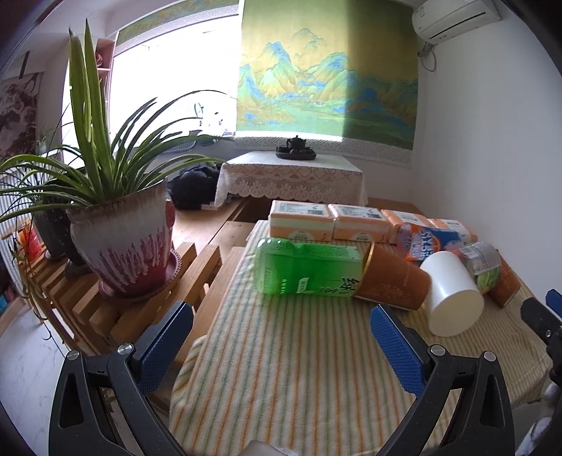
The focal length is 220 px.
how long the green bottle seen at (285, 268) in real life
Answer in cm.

11.9 cm

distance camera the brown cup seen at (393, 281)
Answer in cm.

21.0 cm

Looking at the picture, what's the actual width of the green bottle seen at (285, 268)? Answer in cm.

5.7 cm

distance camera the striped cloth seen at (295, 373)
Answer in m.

0.167 m

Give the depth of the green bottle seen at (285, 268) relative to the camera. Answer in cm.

22.6 cm

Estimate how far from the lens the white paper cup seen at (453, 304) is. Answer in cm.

16.7 cm

